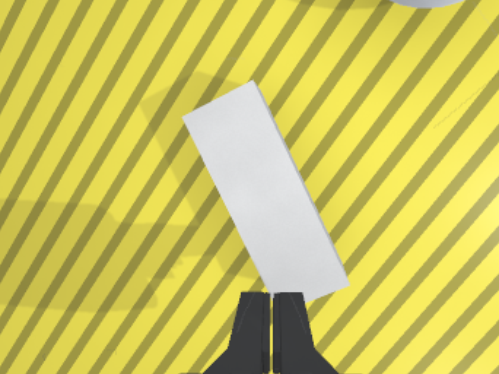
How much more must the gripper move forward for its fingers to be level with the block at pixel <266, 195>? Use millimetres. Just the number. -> 28
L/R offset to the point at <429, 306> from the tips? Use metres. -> right 0.081
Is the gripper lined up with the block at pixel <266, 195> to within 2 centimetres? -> No.
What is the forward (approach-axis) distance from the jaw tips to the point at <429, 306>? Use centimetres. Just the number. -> 1.9
